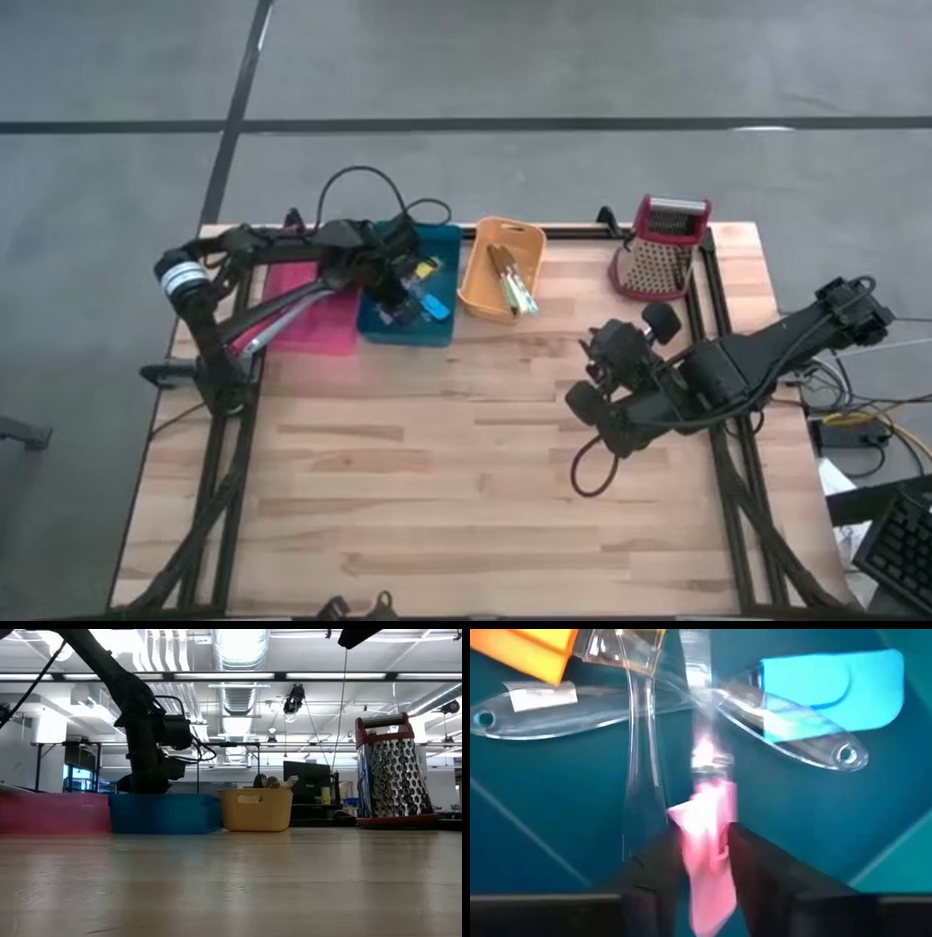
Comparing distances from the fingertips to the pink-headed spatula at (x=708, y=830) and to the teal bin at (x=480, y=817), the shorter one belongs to the pink-headed spatula.
